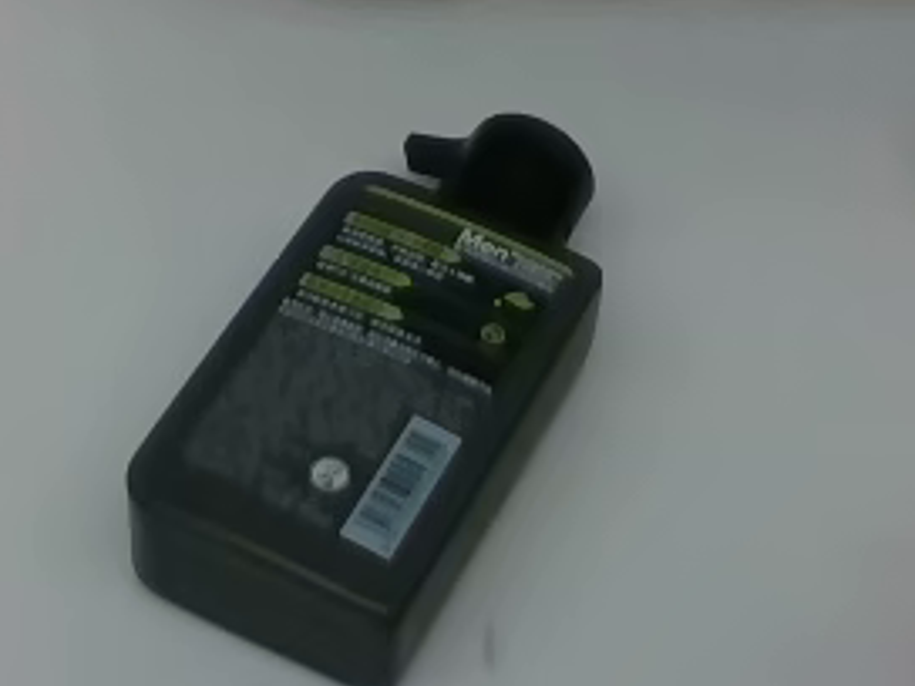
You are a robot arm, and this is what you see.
grip width for the dark-green bottle:
2.6in
the dark-green bottle range from camera:
16.0in
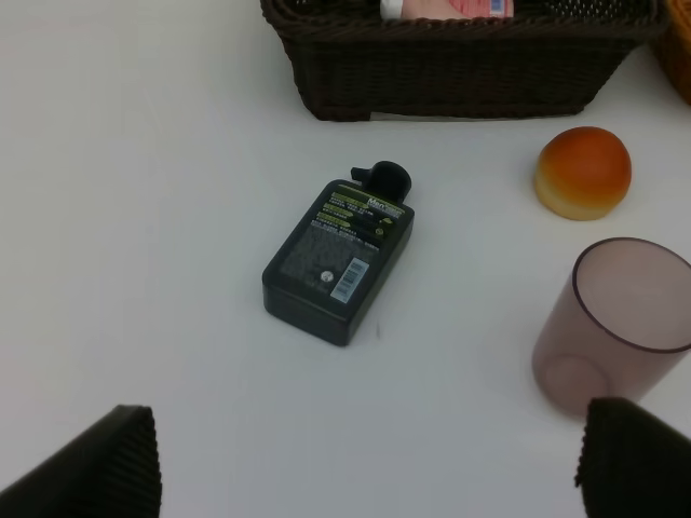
the dark-green bottle range from camera:
16.1in
